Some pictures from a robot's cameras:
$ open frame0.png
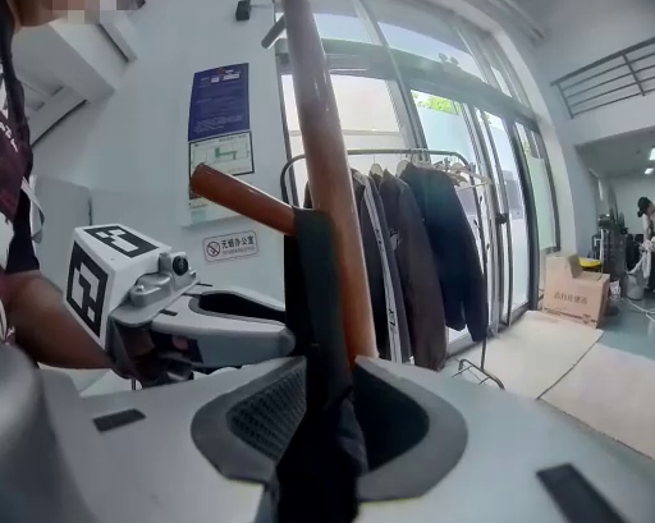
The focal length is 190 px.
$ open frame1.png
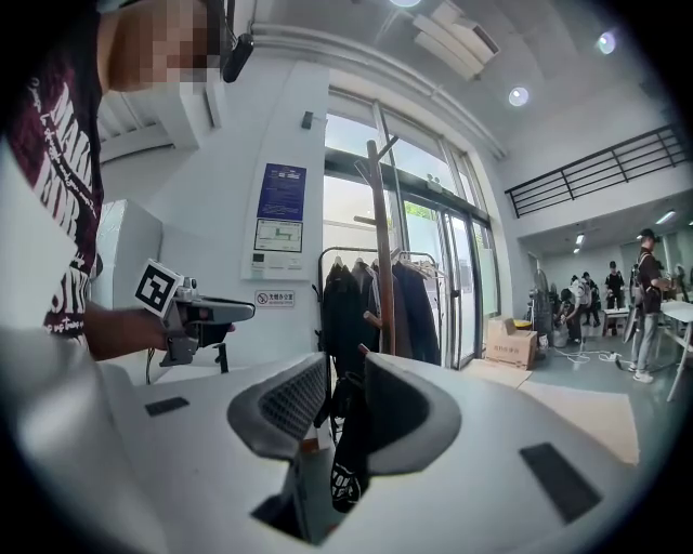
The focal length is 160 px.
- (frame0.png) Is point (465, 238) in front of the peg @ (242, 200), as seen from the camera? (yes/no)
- no
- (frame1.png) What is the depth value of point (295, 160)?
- about 1070mm
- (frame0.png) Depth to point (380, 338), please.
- about 592mm
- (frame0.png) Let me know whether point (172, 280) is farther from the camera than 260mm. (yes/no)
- no
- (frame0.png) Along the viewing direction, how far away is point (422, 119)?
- about 1284mm
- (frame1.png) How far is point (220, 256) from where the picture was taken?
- about 851mm
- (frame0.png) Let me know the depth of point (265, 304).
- about 167mm
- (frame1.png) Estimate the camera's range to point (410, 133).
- about 2416mm
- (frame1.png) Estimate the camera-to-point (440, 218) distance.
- about 2074mm
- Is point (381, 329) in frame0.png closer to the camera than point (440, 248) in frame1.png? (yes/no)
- yes
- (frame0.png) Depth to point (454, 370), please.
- about 1284mm
